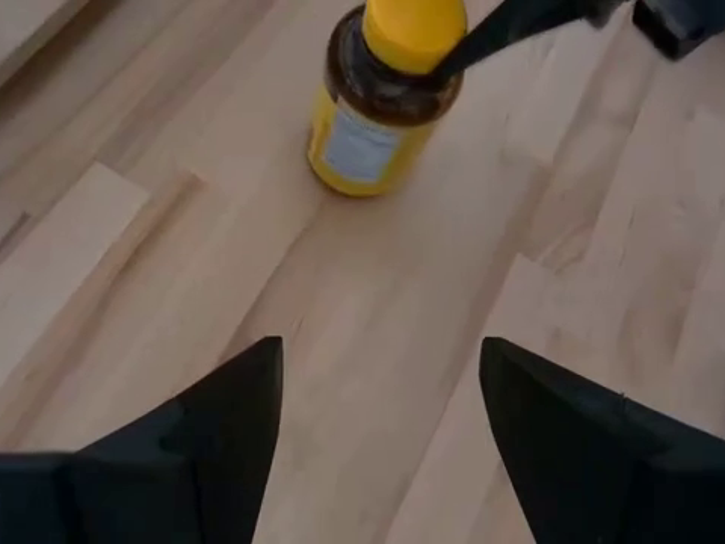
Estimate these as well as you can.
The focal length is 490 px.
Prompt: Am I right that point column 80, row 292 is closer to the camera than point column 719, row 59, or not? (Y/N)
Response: Y

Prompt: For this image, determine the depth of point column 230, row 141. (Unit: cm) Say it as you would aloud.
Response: thirty-three centimetres

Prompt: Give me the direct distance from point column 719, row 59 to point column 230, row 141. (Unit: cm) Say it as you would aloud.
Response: forty-six centimetres

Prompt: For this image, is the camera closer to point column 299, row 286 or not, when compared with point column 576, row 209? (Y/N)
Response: Y

